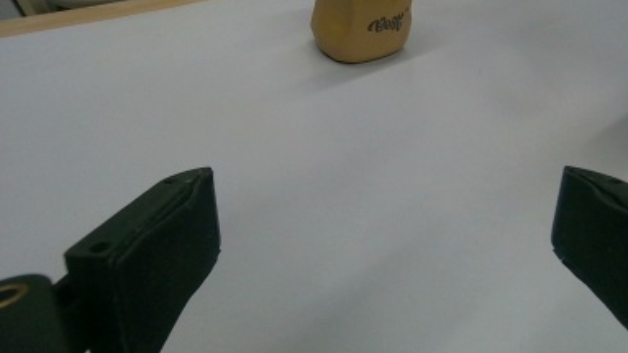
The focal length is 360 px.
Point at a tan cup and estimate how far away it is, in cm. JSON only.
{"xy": [363, 17], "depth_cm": 26.7}
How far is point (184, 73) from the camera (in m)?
0.276
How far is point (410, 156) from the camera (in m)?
0.223
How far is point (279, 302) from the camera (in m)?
0.153
